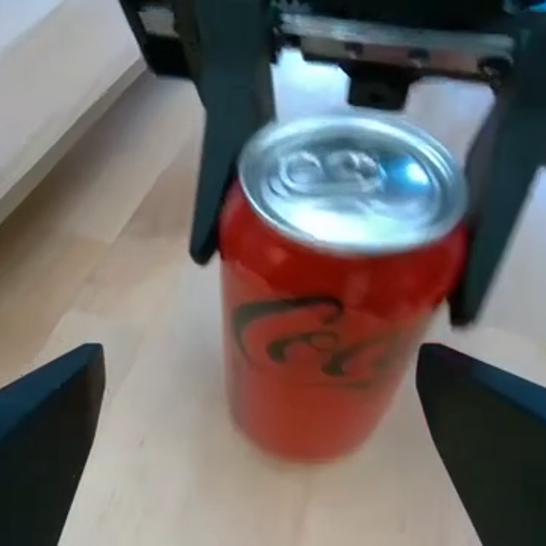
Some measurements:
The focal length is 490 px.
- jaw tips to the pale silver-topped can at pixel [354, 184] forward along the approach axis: 2.0 cm
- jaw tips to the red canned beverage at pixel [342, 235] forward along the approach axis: 0.6 cm
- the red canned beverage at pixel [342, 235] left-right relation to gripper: Right
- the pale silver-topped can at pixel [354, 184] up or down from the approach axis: Up
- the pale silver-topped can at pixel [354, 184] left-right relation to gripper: Right
